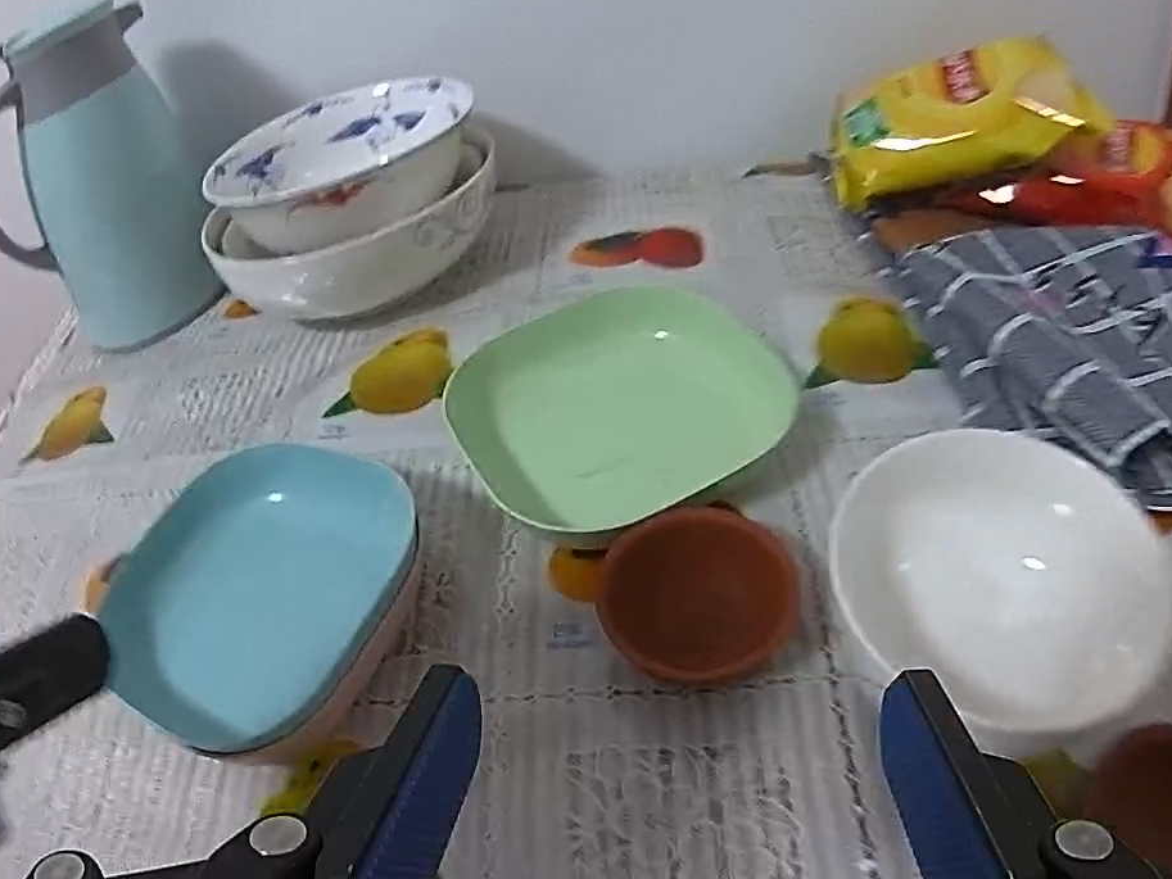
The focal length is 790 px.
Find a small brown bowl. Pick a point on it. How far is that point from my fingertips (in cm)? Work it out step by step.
Where the fingertips would meet: at (687, 699), depth: about 12.9 cm
Small brown bowl: at (696, 588), depth: about 28.9 cm
Ahead = object depth - fingertip depth = 28.9 - 12.9 = 16.0 cm
Right of the fingertips: about 0.5 cm
Down from the fingertips: about 0.3 cm
Distance = sqrt(ahead^2 + right^2 + down^2) = sqrt(16.0^2 + 0.5^2 + 0.3^2) = 16.0 cm
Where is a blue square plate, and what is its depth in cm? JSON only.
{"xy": [268, 594], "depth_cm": 30.2}
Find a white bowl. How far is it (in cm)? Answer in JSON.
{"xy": [998, 574], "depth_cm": 28.6}
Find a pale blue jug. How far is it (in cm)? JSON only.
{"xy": [102, 184], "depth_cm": 37.8}
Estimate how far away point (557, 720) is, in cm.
27.3
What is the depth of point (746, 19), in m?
0.501
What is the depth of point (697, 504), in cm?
30.9
